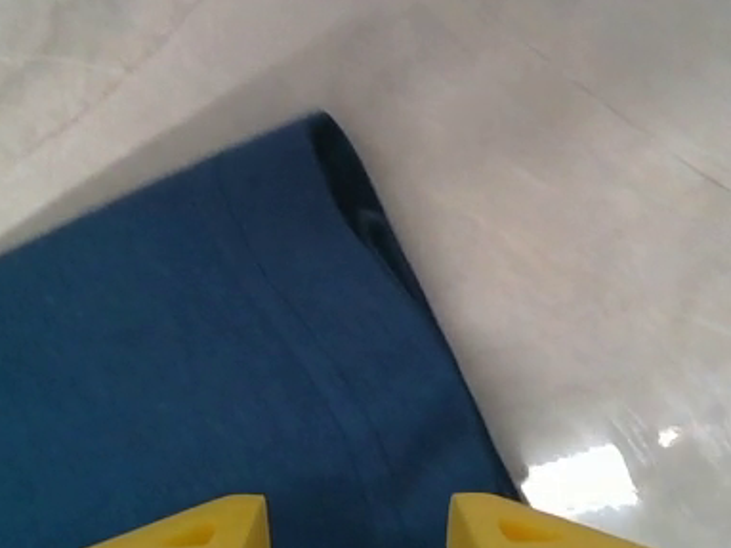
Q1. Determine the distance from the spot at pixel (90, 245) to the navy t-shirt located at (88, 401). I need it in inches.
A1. Roughly 1.4 in.

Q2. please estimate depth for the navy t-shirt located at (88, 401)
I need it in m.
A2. Roughly 0.165 m.

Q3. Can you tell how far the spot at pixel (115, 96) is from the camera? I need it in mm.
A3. Roughly 146 mm.

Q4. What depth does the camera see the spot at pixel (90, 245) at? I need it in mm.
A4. Roughly 154 mm.

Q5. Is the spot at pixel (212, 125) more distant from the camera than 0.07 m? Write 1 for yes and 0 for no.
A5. 1

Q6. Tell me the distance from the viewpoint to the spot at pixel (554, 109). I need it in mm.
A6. Roughly 135 mm.

